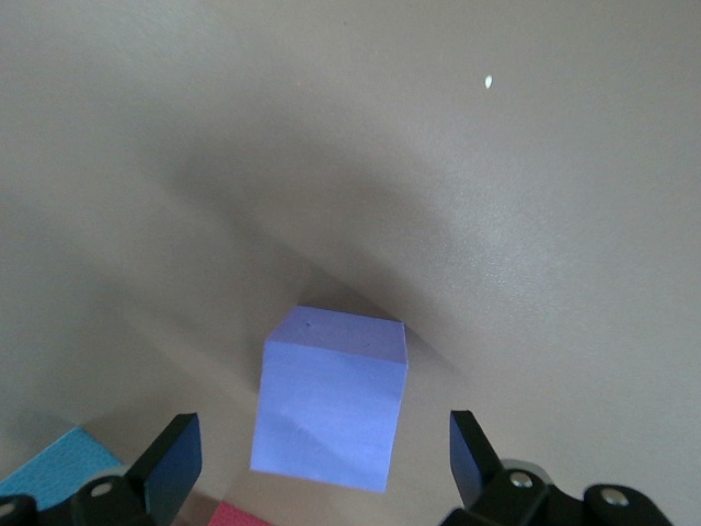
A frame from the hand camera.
The nearer to the camera, of point (290, 481) and point (506, 499), is point (506, 499).
Between point (362, 370) and point (650, 243), the one more in the foreground is point (362, 370).
From the look of it, point (73, 225) is 23.0 cm from the camera.
Comparing how far point (122, 499) and point (39, 179) are from the camera, the farther is point (39, 179).
